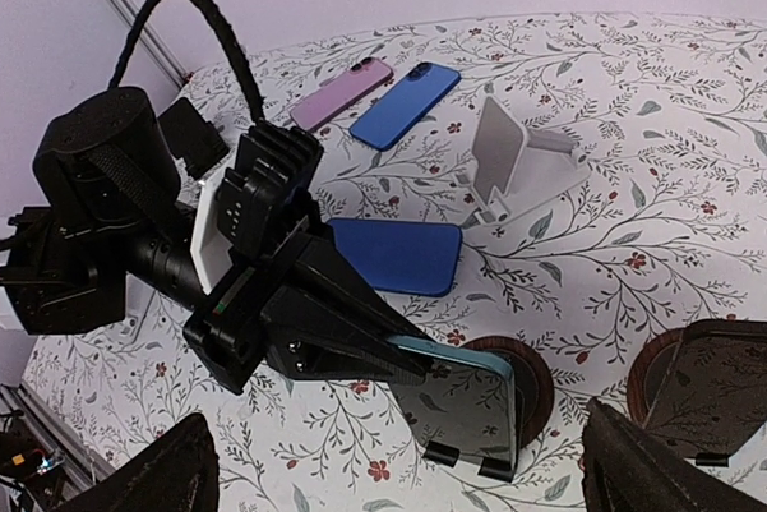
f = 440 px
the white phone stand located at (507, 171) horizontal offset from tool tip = right 9.1 cm
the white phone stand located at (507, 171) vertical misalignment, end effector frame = down 2.5 cm
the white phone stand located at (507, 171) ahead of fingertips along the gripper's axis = 26.2 cm
